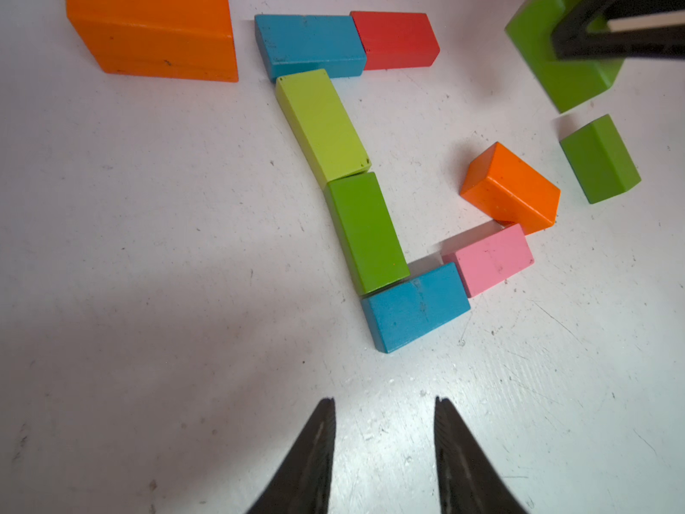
I need the length of the orange block at pixel (505, 188). [m]
Answer: 0.066m
Give me the longest visible dimension of the bottom blue block at pixel (425, 302). [m]
Answer: 0.060m
Could you tell me the width of the pink block at pixel (499, 255)? [m]
Answer: 0.028m
